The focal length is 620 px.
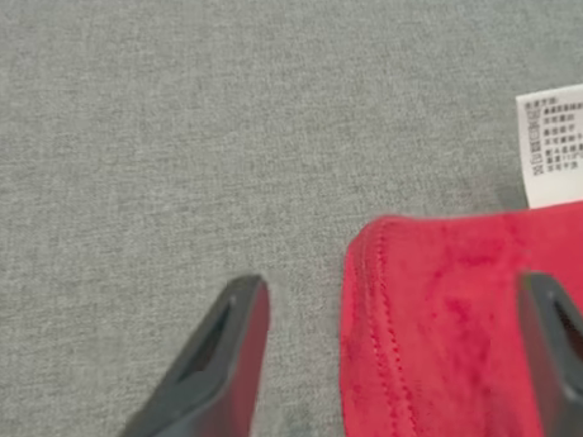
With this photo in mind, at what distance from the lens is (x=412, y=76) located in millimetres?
216

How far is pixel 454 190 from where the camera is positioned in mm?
184

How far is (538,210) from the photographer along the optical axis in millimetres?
161

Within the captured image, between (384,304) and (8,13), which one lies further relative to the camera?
(8,13)

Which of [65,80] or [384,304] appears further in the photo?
[65,80]

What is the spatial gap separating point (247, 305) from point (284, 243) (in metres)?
0.08

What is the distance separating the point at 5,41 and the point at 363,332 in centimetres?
18.3

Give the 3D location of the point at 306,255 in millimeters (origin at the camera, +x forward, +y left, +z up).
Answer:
(178, -4, -10)

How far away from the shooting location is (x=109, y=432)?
15.6 cm

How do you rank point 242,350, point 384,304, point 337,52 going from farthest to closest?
point 337,52
point 384,304
point 242,350

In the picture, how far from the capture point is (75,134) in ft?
0.71

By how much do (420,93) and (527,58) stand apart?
45 millimetres

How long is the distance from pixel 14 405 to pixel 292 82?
0.13 metres

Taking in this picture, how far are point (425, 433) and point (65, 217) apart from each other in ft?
0.40

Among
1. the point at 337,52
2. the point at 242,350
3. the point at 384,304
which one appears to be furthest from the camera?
the point at 337,52

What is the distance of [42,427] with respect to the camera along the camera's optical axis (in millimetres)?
160

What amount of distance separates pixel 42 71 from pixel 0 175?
0.159 ft

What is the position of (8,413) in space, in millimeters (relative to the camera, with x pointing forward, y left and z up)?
(163, 66, -46)

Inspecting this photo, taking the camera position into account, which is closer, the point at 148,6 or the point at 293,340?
the point at 293,340

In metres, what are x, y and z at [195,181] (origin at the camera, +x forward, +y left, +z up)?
(0.198, 0.028, 0.011)

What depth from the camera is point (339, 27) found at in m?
0.24

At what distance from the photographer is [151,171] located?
202mm

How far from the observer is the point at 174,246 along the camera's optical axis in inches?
7.28
